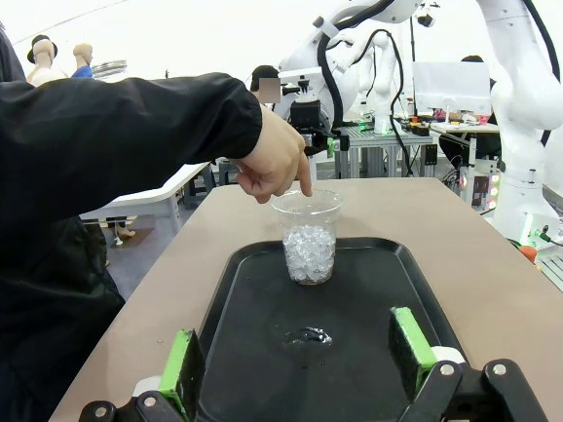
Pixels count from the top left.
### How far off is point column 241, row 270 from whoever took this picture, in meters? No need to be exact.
Close to 0.50 m.

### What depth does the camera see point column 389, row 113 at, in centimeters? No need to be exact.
The depth is 231 cm.

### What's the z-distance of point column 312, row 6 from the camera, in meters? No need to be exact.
Roughly 3.51 m from the viewpoint.

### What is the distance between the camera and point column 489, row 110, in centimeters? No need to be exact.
Roughly 208 cm from the viewpoint.

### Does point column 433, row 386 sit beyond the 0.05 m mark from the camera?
yes

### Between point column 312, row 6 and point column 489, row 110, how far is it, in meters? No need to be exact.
approx 2.41 m

